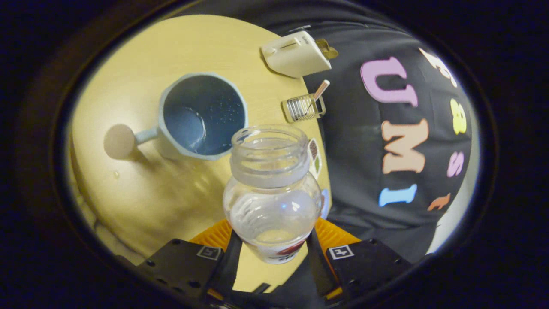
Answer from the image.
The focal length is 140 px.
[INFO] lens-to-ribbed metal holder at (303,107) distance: 13.5 inches.
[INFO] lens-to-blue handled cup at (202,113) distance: 5.4 inches.
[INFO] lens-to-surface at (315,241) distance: 3.5 inches.
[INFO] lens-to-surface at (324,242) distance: 3.3 inches.
